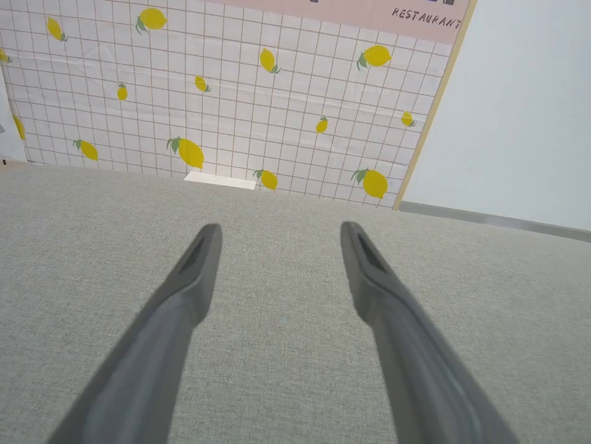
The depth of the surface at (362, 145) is 90 centimetres.
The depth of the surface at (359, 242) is 10 centimetres.
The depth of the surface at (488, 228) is 48 centimetres.
